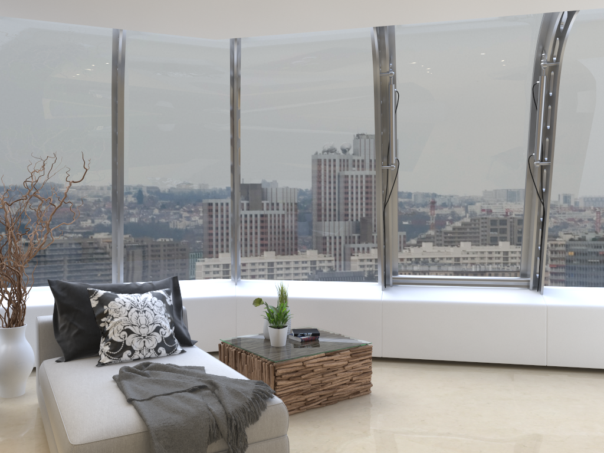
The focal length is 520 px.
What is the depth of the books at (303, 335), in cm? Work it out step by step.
Endpoints: (291, 335), (319, 333)
Actual span ≈ 24.6 cm
Apparent span = √((319 − 291)² + (335 − 333)²) = 28 px
Distance = focal length × actual span ÷ apparent span = 520 × 24.6 ÷ 28 = 456.9 cm
